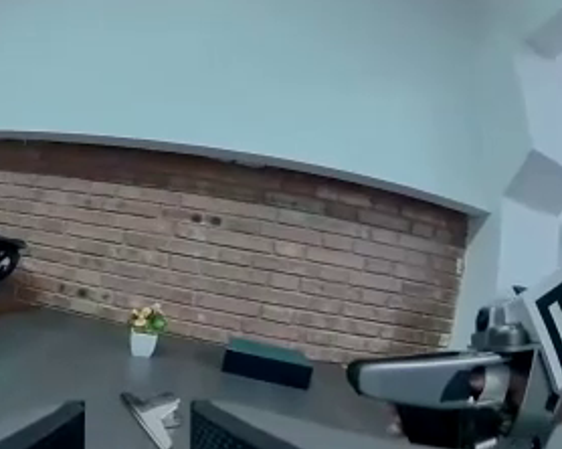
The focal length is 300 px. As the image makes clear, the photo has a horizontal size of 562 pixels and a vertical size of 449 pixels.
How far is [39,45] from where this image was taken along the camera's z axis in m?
0.881

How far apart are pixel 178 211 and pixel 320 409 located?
77.6cm

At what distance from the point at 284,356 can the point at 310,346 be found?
31.5 centimetres

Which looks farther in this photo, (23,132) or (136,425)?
(23,132)

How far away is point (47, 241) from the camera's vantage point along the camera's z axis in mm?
920

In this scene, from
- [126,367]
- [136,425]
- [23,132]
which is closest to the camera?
[136,425]

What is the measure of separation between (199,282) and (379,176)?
0.724 metres

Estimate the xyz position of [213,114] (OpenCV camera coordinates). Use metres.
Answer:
(-0.206, -0.375, 1.011)

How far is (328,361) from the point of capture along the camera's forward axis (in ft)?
3.772

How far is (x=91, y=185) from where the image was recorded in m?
0.995

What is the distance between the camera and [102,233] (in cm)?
98.3

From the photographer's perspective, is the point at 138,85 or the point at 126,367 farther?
the point at 138,85

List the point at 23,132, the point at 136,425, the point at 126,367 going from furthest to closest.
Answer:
the point at 23,132 > the point at 126,367 > the point at 136,425

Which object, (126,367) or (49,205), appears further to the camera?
(49,205)

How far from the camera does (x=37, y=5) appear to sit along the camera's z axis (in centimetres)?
89.6

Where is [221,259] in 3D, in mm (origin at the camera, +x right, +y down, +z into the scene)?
(-206, 125, 1088)

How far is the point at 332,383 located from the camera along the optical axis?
2.991ft

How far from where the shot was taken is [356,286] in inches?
47.66

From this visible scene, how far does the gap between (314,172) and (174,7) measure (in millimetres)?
818

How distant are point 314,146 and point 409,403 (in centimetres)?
95.6

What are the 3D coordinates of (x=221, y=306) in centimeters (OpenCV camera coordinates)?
(-20.0, 29.2, 106.8)

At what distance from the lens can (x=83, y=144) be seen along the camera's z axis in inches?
39.52

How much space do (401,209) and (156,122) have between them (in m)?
0.975
